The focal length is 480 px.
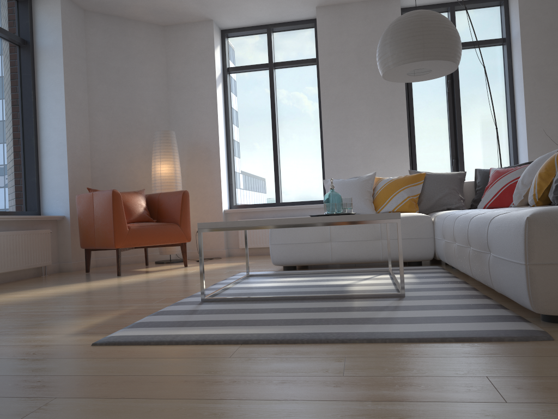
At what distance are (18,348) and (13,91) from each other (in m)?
4.10

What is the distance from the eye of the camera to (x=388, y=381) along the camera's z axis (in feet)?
4.19

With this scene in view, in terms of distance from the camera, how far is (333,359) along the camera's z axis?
1.49 meters

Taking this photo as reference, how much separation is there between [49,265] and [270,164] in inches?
115

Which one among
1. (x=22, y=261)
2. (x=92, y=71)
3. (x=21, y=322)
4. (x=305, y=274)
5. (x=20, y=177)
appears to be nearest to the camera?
(x=21, y=322)

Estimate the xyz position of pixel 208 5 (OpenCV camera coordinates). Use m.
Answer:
(-0.83, -2.40, 5.70)

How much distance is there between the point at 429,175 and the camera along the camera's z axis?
182 inches

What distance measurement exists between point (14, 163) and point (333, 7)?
13.2 feet

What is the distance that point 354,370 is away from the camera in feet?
4.52

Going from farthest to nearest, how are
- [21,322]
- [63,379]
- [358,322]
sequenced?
[21,322] > [358,322] > [63,379]

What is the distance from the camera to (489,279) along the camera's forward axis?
226 cm

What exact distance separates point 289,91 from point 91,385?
5.48 m

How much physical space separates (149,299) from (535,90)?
4.85 metres

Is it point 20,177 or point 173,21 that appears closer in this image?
point 20,177

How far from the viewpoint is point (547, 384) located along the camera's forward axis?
119cm

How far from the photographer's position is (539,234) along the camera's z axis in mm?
1727

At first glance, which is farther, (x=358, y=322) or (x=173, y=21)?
(x=173, y=21)

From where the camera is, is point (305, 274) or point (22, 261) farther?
point (22, 261)

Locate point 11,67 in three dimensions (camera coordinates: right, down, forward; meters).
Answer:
(-2.80, -1.48, 5.06)

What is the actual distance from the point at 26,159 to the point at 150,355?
4322 millimetres

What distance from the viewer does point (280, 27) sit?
630 cm

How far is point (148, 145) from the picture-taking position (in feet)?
19.7

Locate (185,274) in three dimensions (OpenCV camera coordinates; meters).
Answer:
(-0.83, 0.57, 4.29)
